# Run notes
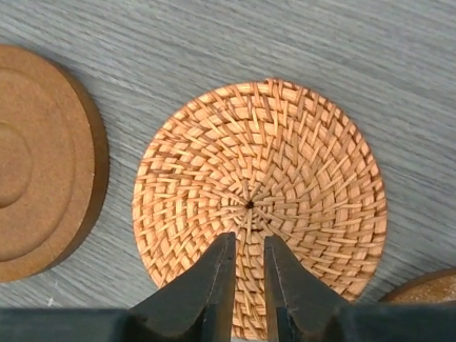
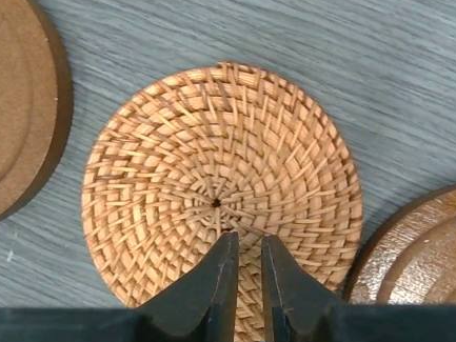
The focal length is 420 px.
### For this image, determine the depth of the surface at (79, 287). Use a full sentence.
The camera sees the surface at (79, 287) at a depth of 168 millimetres.

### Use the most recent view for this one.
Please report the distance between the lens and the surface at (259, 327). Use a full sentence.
The depth of the surface at (259, 327) is 155 millimetres.

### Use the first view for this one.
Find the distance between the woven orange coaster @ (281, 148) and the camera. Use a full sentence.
The distance between the camera and the woven orange coaster @ (281, 148) comes out to 166 millimetres.

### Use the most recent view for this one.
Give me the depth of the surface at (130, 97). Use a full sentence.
The surface at (130, 97) is at a depth of 163 millimetres.

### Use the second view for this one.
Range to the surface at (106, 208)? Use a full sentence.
The surface at (106, 208) lies at roughly 160 millimetres from the camera.

